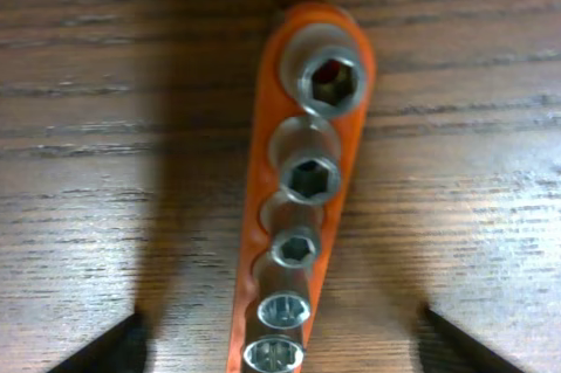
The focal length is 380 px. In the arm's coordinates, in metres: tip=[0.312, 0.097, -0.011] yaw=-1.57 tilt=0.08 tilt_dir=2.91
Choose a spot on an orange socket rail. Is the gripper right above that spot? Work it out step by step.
Orange socket rail: pixel (278, 106)
Where the gripper would land: (282, 329)
Gap right in the image ≈ 0.000 m
Gap up in the image ≈ 0.062 m
Image right, in the arm's axes = (cos(yaw), sin(yaw)) = (cos(-1.57), sin(-1.57)) = (0.001, -1.000)
Image up, in the arm's axes = (-sin(yaw), cos(yaw)) = (1.000, 0.001)
Move = gap right × image right + gap up × image up = 0.000 × (0.001, -1.000) + 0.062 × (1.000, 0.001) = (0.062, 0.000) m
Target = tip + move = (0.312, 0.097) + (0.062, 0.000) = (0.374, 0.097) m
Length of the move = √(0.062² + 0.000²) = 0.062 m
Lined up (within 0.02 m)? 0.062 ≥ 0.02, so no
